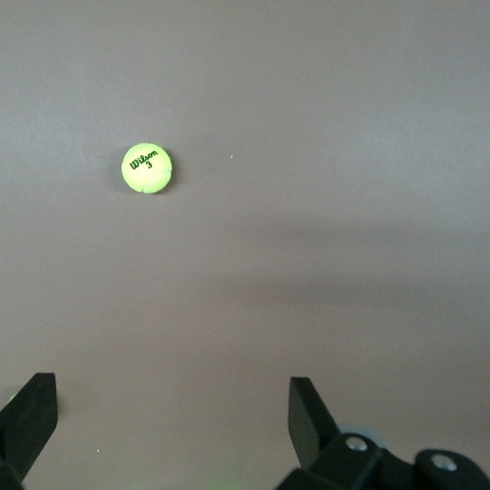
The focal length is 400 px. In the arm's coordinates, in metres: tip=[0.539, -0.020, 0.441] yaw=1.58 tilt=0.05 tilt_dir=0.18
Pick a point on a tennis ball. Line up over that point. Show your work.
Tennis ball: at (146, 162)
Where the gripper would land: (189, 250)
Offset right in the image ≈ -0.053 m
Offset up in the image ≈ 0.127 m
Image right, in the arm's axes = (cos(yaw), sin(yaw)) = (cos(1.58), sin(1.58)) = (-0.009, 1.000)
Image up, in the arm's axes = (-sin(yaw), cos(yaw)) = (-1.000, -0.009)
Move = offset right · image right + offset up · image up = -0.053 · (-0.009, 1.000) + 0.127 · (-1.000, -0.009) = (-0.127, -0.054) m
Target = tip + move = (0.539, -0.020) + (-0.127, -0.054) = (0.412, -0.074) m
Length of the move = √((-0.127)² + (-0.054)²) = 0.138 m
Lined up before the move (within 0.02 m)? 0.138 ≥ 0.02, so no
